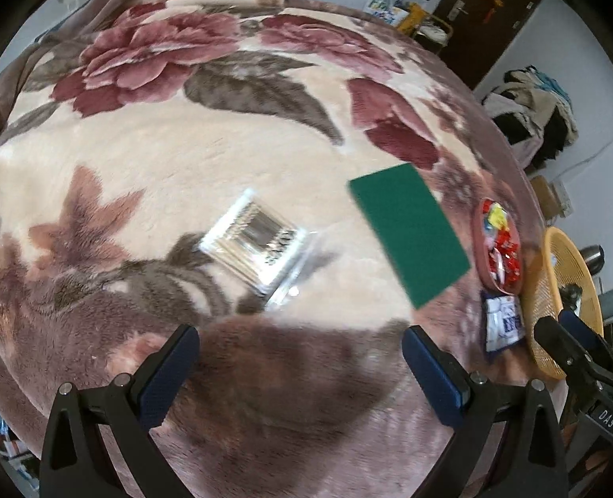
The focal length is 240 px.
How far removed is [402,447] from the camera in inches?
5.75

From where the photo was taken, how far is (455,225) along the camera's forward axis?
26.4 centimetres

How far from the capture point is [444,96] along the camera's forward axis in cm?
47.7

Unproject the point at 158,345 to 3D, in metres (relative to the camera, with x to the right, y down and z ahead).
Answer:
(-0.114, 0.074, 0.152)

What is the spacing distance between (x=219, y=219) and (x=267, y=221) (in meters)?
0.05

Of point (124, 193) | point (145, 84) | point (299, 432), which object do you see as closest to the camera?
point (299, 432)

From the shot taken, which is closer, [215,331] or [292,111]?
[215,331]

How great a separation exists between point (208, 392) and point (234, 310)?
0.236 feet

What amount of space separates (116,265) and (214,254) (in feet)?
0.32

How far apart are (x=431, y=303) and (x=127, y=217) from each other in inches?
12.47

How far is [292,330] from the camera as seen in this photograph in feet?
0.63

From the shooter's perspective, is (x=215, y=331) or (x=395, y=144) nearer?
(x=215, y=331)

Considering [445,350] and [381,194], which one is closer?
[445,350]

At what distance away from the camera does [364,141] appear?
304 mm

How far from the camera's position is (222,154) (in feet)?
0.76

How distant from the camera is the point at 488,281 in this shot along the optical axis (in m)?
0.25

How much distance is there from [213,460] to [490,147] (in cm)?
72.2

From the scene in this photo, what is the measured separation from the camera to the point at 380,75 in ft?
1.41

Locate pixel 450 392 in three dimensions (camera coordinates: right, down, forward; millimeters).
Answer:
(48, 47, 61)

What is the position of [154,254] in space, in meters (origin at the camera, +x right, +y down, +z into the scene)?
(-0.135, 0.004, 0.187)

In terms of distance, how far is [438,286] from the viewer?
22.7 cm

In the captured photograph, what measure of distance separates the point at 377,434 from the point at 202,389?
0.14 metres

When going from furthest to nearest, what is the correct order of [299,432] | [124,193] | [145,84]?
[145,84] > [124,193] > [299,432]
